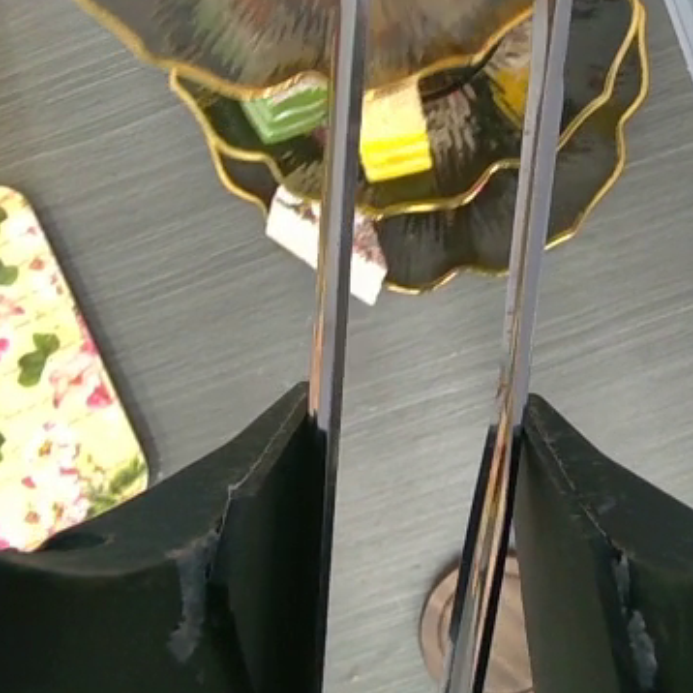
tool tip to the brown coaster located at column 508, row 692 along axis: 0.026m
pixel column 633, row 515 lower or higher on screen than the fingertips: lower
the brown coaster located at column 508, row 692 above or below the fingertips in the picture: below
